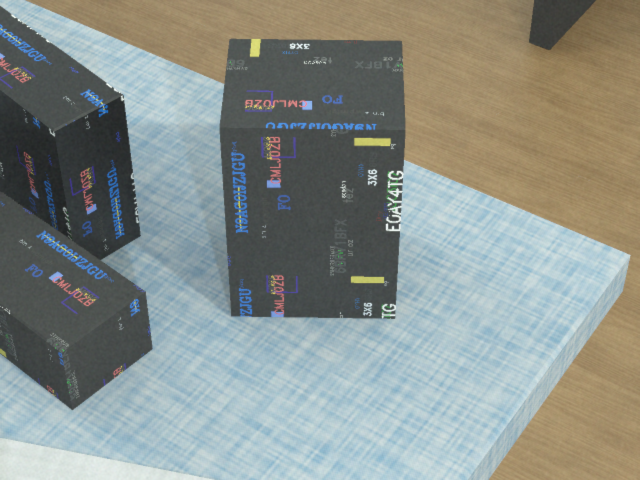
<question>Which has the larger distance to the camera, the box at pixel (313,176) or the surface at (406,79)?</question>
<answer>the surface at (406,79)</answer>
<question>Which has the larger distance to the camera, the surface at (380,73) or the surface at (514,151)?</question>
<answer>the surface at (514,151)</answer>
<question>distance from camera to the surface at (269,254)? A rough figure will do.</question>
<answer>about 61 cm</answer>
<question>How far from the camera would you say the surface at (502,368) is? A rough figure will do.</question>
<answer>about 61 cm</answer>
